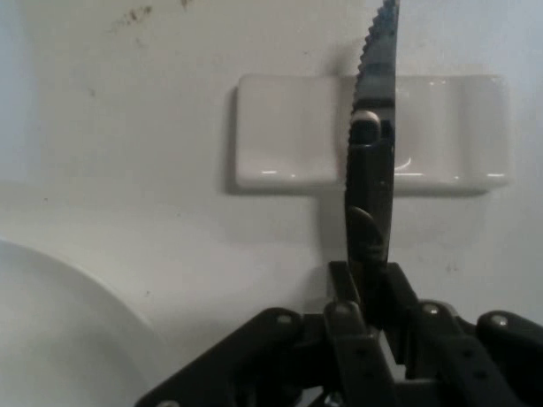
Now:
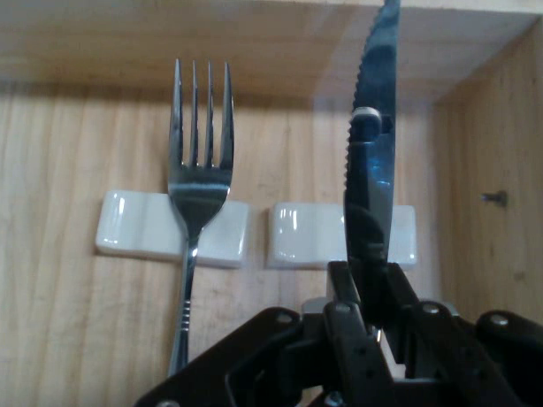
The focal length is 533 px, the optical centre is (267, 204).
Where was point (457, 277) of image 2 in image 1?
out of view
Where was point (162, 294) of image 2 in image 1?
out of view
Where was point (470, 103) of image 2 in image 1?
out of view
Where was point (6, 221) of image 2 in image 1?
out of view
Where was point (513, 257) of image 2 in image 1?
out of view
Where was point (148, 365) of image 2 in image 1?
out of view
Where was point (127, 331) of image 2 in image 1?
out of view
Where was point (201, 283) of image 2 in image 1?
out of view
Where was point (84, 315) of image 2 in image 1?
out of view
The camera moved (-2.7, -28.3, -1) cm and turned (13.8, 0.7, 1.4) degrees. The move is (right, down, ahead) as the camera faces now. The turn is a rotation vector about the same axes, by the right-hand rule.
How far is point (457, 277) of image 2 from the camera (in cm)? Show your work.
In image 1: out of view, so can't triangulate
Depth: about 28.4 cm
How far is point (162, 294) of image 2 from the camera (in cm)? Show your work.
In image 1: out of view, so can't triangulate
Depth: about 27.8 cm
